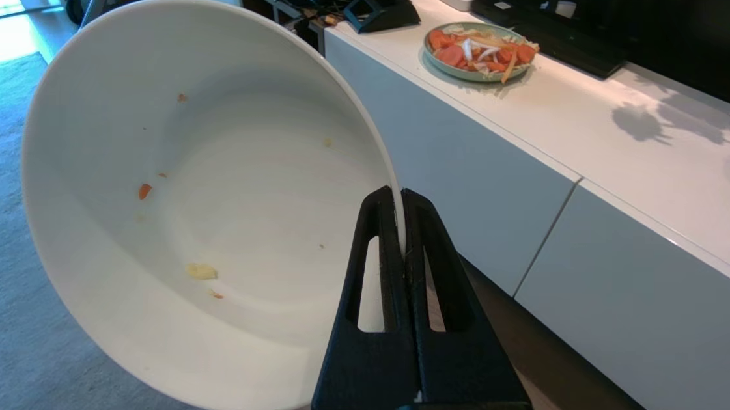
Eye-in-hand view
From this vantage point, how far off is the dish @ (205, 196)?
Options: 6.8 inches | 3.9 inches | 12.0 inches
6.8 inches
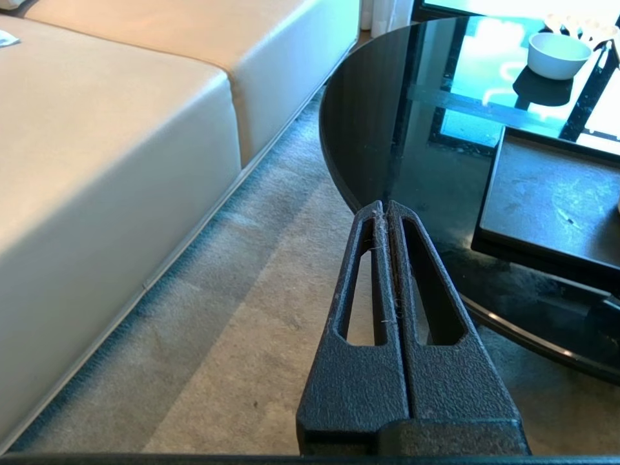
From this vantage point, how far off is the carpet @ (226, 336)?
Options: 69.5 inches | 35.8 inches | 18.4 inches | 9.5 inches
35.8 inches
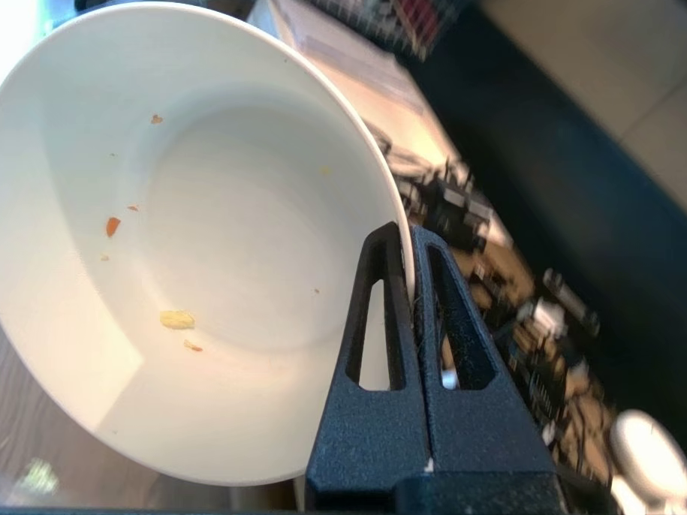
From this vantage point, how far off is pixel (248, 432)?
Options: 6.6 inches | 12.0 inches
6.6 inches
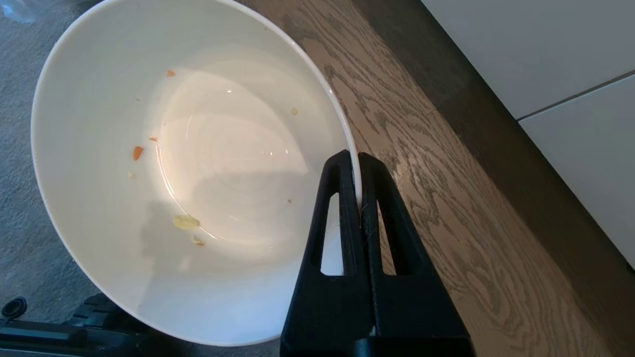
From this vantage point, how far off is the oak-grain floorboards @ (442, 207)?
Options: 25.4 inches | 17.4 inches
25.4 inches
